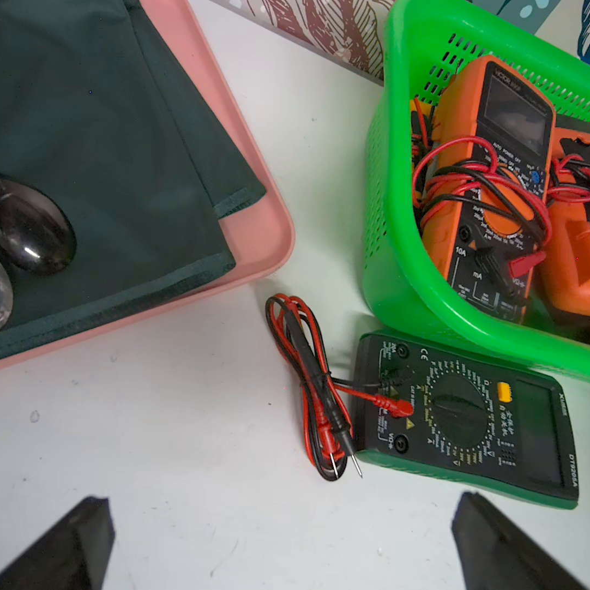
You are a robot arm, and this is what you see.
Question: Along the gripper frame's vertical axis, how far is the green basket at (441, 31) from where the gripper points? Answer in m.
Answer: up: 0.136 meters

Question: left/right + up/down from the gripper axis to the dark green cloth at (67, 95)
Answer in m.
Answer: left: 0.143 meters; up: 0.093 meters

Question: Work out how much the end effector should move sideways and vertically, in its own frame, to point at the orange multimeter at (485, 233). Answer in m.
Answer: right: 0.126 meters; up: 0.020 meters

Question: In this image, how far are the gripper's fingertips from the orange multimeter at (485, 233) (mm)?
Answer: 205 millimeters

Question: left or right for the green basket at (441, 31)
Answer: right

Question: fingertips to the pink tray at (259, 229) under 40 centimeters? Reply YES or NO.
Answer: YES

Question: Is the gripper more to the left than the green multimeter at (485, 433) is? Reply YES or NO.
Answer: YES

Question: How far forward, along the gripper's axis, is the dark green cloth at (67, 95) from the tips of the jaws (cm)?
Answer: 21.2 centimeters

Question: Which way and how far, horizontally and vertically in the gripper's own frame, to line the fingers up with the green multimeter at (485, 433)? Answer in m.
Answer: right: 0.132 meters; down: 0.093 meters

